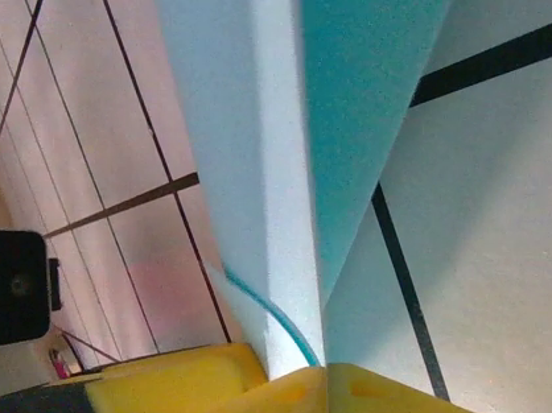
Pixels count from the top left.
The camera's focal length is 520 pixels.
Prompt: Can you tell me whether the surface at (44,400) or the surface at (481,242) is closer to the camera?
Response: Going with the surface at (481,242).

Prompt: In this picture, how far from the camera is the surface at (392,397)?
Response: Looks like 2.9 inches.

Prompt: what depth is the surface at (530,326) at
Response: The depth is 3.2 inches.

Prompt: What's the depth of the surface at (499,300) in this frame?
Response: That's 3.3 inches.

